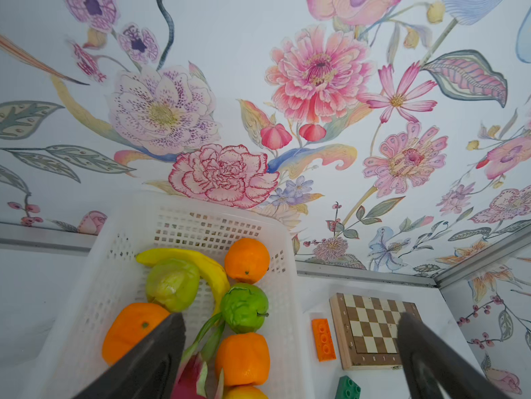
Counting pixel columns from the left edge, does the green brick at pixel (349, 393) come before the middle column?
No
To drag the green brick at pixel (349, 393) toward the centre of the photo, which way should it be pulled, left or right?
Left
To slide the white basket at pixel (156, 220) toward the centre of the photo, which side of it should I push, right or left?
Left
